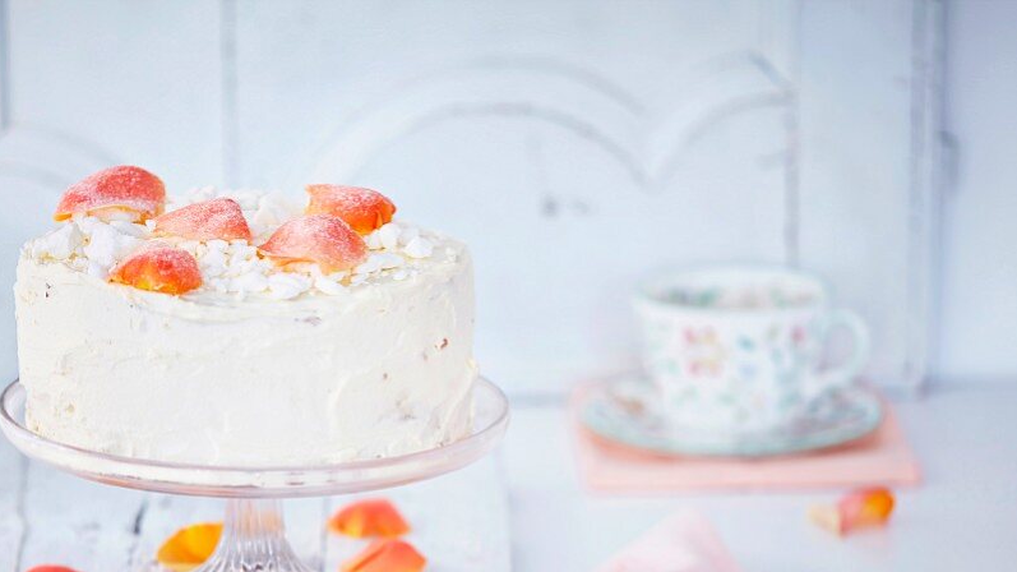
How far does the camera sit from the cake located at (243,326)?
1.13 m

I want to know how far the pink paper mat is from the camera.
1.55 m

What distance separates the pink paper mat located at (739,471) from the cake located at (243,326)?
0.50 m

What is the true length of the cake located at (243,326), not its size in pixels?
0.20 m

